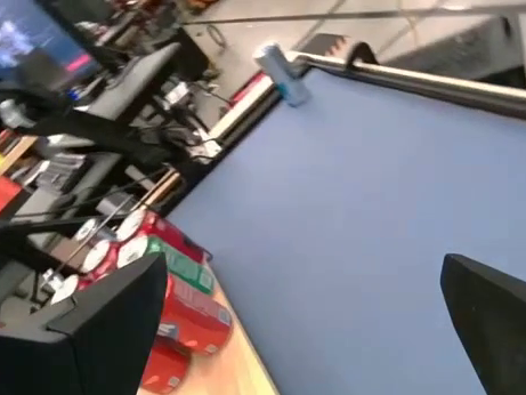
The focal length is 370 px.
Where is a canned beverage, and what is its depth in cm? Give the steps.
Location: (268, 56)
Endpoints: (262, 46), (303, 102)
Size in the image = sqrt((303 - 262)^2 + (102 - 46)^2) = 69 px
Physical size: about 14.0 cm
Depth = focal length * physical size / size in the image = 370 * 14.0 / 69 = 75.1 cm
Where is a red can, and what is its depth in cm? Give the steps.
Location: (195, 324)
Endpoints: (180, 343), (204, 294)
Size in the image = sqrt((204 - 180)^2 + (343 - 294)^2) = 55 px
Physical size: about 6.1 cm
Depth = focal length * physical size / size in the image = 370 * 6.1 / 55 = 41.0 cm
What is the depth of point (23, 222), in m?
0.739
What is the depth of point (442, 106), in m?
0.541
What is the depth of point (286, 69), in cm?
75.1
